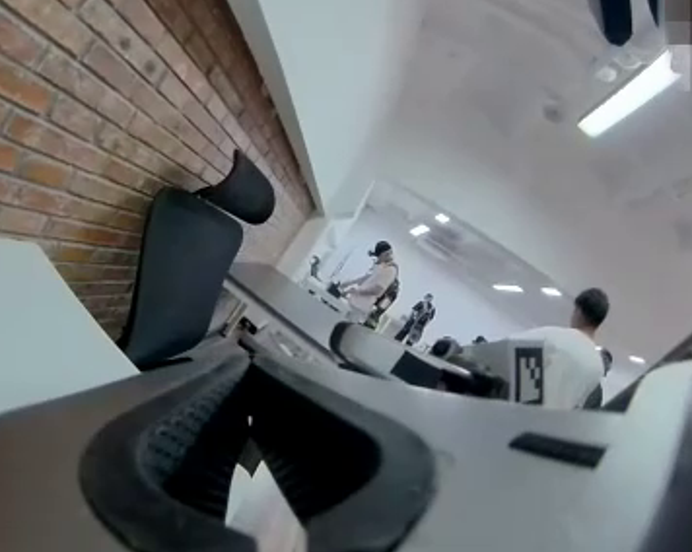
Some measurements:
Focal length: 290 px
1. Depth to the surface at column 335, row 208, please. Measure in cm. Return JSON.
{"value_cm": 296}
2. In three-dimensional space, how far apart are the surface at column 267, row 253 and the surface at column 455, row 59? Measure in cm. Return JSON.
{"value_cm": 243}
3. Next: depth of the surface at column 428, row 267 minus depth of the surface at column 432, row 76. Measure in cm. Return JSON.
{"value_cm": 254}
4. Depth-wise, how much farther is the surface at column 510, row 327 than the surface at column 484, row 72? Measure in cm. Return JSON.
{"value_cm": 294}
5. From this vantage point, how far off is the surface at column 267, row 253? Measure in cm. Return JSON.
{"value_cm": 234}
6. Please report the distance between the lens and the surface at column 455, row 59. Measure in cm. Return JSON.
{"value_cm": 228}
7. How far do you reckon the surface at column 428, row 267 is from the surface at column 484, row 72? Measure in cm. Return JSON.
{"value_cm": 331}
